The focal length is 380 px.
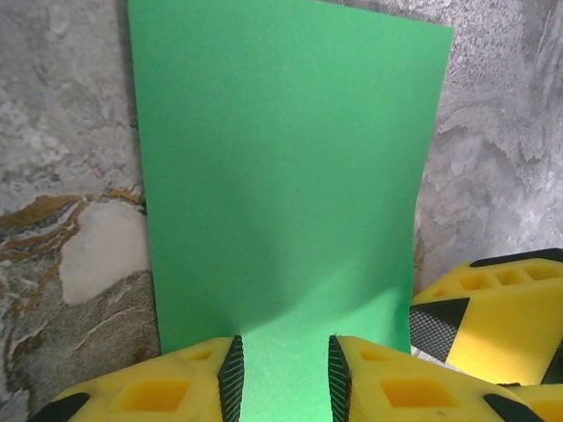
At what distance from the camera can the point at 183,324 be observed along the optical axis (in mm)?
82

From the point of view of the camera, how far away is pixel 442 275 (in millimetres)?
166

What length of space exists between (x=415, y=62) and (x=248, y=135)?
0.196ft

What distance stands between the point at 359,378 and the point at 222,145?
0.051 meters

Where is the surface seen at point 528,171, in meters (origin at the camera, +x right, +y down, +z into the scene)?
(0.133, -0.022, 0.202)

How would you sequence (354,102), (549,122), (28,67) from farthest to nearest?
1. (549,122)
2. (354,102)
3. (28,67)

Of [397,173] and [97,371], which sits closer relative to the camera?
[97,371]

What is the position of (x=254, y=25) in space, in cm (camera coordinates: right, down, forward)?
(-0.5, -3.6, 7.2)

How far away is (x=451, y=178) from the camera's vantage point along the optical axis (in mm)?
146

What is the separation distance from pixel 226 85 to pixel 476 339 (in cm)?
12.6

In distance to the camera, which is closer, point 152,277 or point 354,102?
point 152,277

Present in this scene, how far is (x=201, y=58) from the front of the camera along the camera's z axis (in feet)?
0.223

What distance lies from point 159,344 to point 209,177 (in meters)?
0.037

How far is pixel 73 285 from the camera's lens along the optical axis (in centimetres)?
6.5

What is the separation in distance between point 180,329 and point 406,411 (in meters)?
0.048

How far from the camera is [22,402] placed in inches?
2.55

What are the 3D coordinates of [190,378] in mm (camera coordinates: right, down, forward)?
(-17, 30, 68)

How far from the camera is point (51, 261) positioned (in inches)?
2.43

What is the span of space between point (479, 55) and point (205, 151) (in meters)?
0.113

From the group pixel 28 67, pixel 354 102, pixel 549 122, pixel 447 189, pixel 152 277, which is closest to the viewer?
pixel 28 67

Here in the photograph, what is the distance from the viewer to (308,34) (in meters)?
0.081

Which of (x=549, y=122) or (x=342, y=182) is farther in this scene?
(x=549, y=122)

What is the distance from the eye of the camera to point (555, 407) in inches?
3.54
